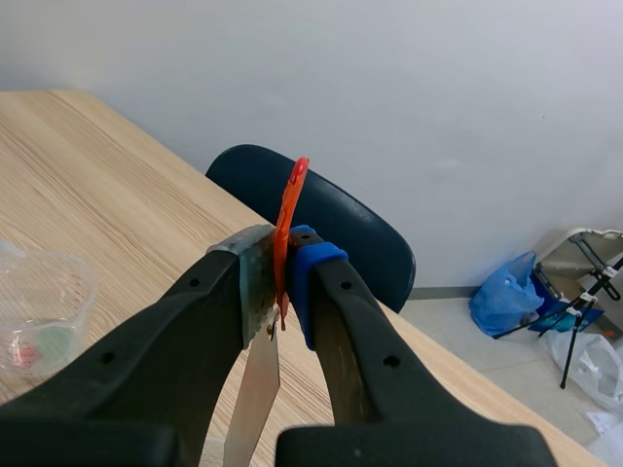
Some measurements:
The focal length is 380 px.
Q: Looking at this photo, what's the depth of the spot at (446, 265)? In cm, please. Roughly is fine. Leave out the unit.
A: 169
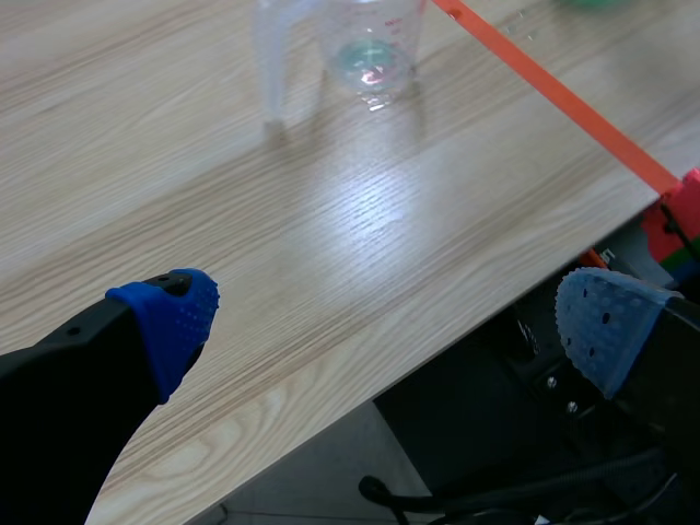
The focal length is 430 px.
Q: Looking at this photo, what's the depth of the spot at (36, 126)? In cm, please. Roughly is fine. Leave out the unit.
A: 35
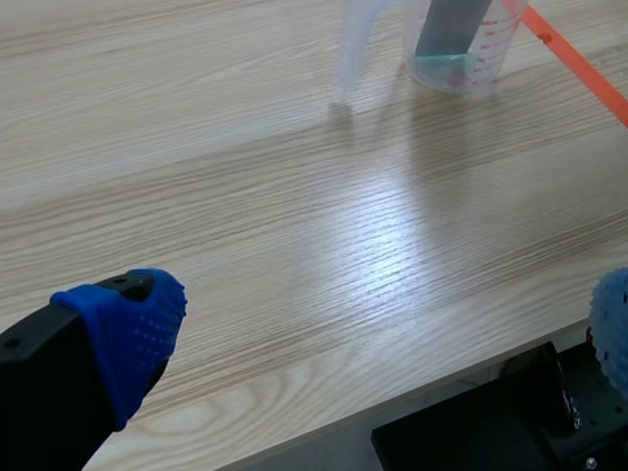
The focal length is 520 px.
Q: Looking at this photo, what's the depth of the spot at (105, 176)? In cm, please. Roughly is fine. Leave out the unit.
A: 35
